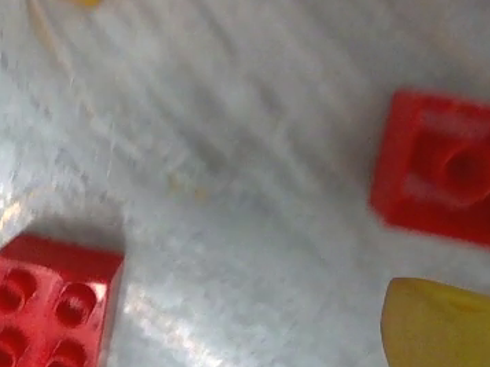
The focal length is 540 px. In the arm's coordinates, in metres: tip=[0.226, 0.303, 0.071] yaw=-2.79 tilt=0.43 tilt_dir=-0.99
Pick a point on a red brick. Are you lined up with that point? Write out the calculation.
Red brick: at (47, 340)
Where the gripper would land: (200, 228)
Error right in the image ~ -0.039 m
Error up in the image ~ -0.024 m
Image right, in the arm's axes = (cos(yaw), sin(yaw)) = (cos(-2.79), sin(-2.79)) = (-0.939, -0.344)
Image up, in the arm's axes = (-sin(yaw), cos(yaw)) = (0.344, -0.939)
Move = error right * image right + error up * image up = -0.039 * (-0.939, -0.344) + (-0.024) * (0.344, -0.939) = (0.028, 0.036) m
Goal = tip + move = (0.226, 0.303) + (0.028, 0.036) = (0.254, 0.339) m
Length of the move = sqrt(0.028**2 + 0.036**2) = 0.046 m
Lined up (within 0.02 m)? 0.046 >= 0.02, so no
